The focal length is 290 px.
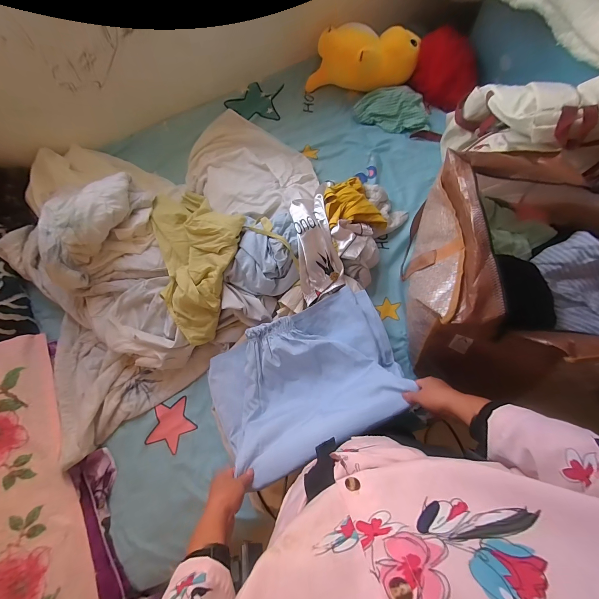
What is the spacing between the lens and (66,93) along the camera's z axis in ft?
2.702

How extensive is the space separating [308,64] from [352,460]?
1.281 m

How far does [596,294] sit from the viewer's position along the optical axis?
0.587m

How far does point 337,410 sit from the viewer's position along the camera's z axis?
0.585 meters

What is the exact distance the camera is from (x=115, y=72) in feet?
2.773

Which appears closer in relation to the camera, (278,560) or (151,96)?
(278,560)

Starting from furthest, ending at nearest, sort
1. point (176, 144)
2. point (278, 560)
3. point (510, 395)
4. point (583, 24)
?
point (176, 144), point (583, 24), point (510, 395), point (278, 560)

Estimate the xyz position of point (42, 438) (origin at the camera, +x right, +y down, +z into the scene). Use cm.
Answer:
(-64.2, 34.6, 72.5)

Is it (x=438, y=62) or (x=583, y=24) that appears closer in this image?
(x=583, y=24)

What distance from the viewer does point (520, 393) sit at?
56.6 centimetres

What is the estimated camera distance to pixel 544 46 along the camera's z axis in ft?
2.532

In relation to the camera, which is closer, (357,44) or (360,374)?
(360,374)

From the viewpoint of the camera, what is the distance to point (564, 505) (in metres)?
0.171

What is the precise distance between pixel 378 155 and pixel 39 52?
954mm

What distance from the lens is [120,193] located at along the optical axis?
0.774m

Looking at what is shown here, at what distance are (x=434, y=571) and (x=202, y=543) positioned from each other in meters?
0.329

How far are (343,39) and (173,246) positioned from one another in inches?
31.84

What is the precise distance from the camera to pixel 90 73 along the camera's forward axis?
0.819m

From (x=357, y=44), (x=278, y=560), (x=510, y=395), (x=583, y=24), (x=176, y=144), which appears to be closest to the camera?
(x=278, y=560)

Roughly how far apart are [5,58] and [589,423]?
237.7 centimetres

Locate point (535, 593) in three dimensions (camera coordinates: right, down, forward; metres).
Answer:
(0.118, 0.147, 0.145)

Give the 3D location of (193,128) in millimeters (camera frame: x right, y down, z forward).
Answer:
(-383, -616, 1047)

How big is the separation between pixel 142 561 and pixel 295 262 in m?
0.803
